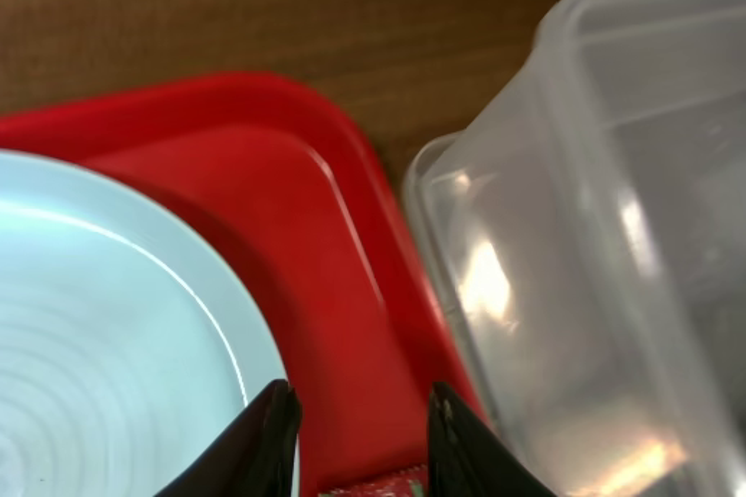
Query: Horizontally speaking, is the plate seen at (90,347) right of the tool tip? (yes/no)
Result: No.
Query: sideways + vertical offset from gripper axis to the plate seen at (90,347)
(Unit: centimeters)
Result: Move 8 cm to the left and 2 cm down.
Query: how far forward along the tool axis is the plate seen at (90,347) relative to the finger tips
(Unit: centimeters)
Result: Around 4 cm to go.
